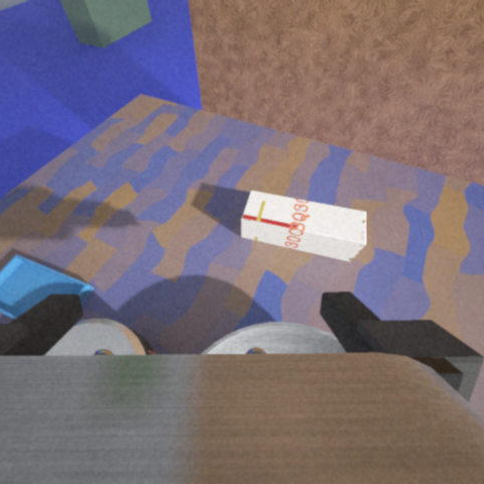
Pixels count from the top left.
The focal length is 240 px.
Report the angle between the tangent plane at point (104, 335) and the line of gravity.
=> Approx. 90 degrees
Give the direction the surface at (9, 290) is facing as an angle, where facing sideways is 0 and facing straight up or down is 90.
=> Approx. 90 degrees
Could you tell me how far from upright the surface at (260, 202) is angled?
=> Approx. 90 degrees
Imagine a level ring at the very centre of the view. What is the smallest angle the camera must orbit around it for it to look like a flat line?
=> Approx. 58 degrees
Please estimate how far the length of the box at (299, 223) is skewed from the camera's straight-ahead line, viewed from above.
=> Approx. 76 degrees
